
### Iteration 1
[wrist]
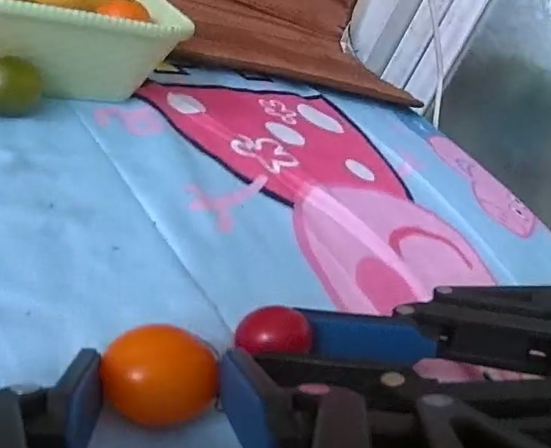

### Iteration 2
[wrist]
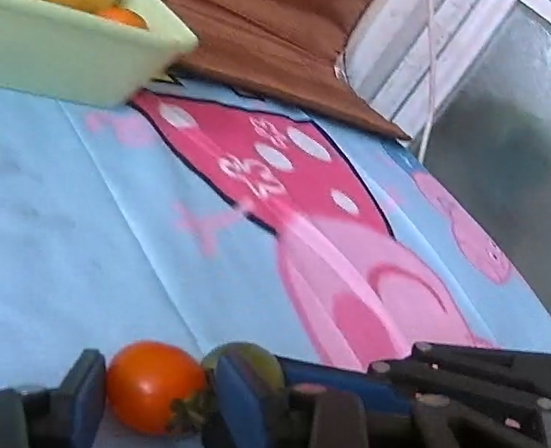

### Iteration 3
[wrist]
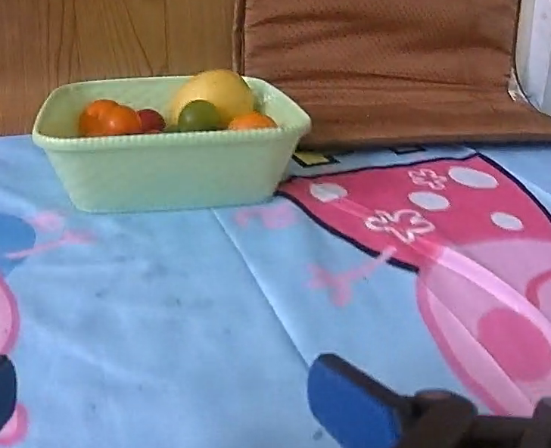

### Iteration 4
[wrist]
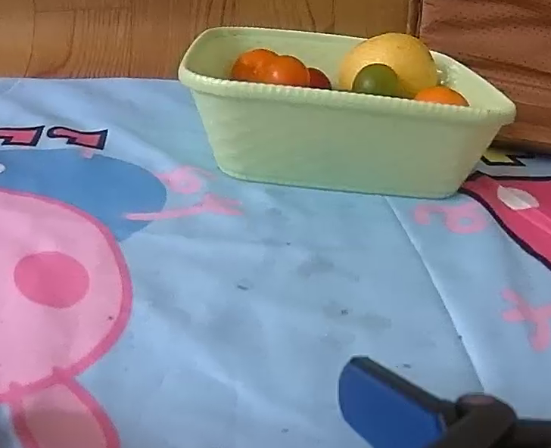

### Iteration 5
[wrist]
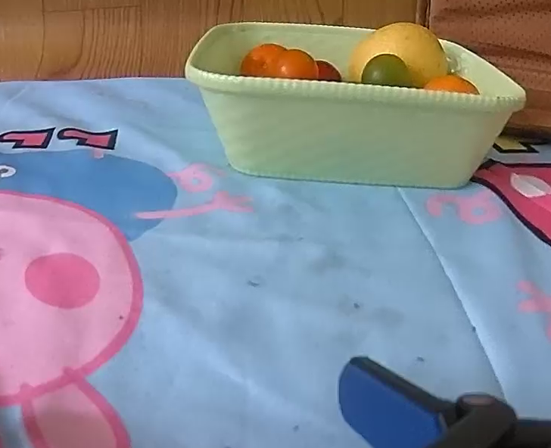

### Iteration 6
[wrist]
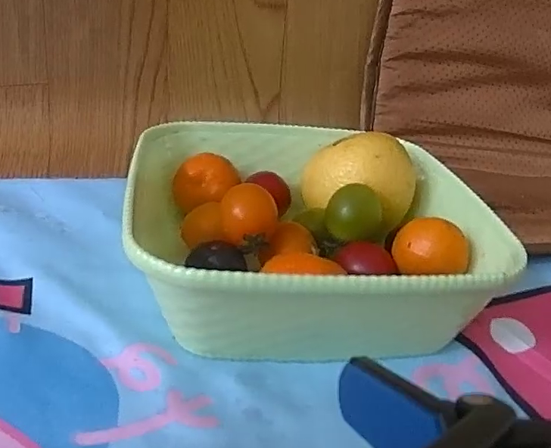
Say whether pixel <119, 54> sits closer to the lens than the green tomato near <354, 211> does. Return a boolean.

False

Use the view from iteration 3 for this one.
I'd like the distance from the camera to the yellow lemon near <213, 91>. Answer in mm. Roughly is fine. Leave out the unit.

406

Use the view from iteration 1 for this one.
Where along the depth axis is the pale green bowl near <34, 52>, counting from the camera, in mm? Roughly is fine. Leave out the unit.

248

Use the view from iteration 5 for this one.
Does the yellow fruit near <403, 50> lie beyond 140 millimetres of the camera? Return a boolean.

True

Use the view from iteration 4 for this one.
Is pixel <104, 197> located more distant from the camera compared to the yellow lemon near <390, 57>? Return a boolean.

False

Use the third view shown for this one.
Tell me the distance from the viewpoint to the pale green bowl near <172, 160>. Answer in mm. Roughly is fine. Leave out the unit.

319

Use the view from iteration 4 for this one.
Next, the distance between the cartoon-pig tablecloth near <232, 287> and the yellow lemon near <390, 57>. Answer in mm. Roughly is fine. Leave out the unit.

200

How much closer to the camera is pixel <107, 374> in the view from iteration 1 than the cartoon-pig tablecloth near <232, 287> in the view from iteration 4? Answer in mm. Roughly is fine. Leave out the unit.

69

